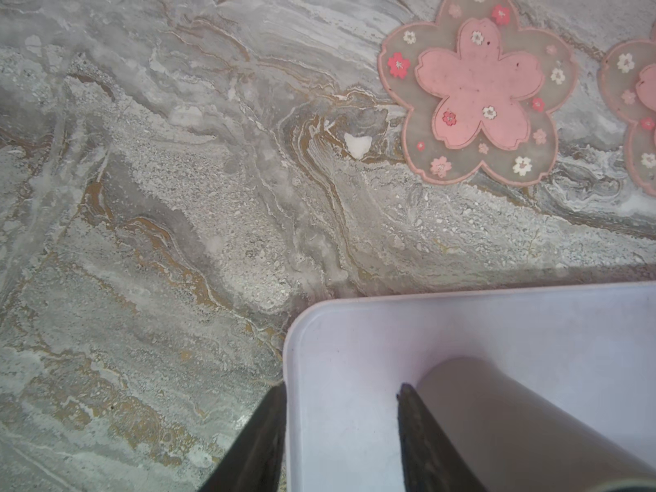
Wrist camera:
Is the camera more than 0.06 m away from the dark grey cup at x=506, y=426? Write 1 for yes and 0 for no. 1
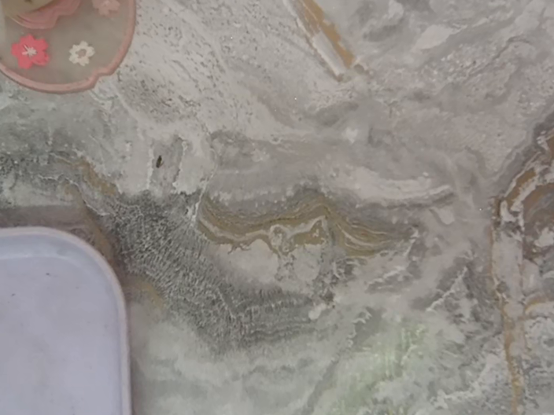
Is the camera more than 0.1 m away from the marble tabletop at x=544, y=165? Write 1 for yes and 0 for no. 1
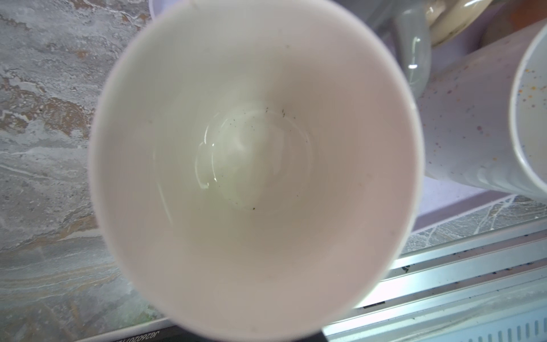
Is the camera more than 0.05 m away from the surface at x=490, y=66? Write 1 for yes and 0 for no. 1
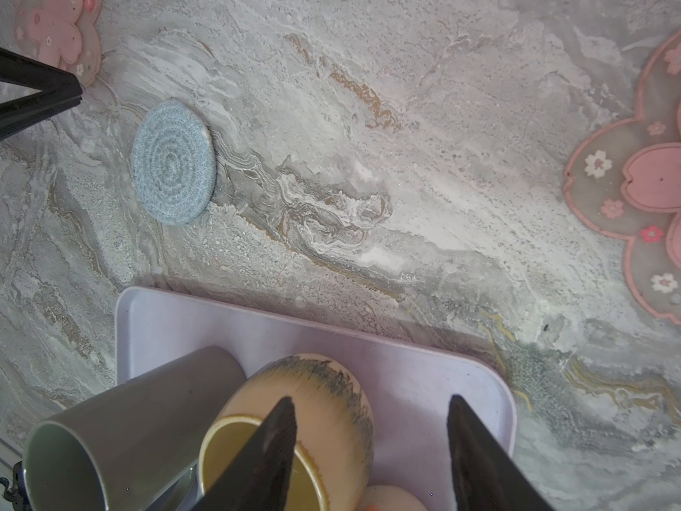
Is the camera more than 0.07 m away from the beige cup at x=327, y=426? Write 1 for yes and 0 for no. 1
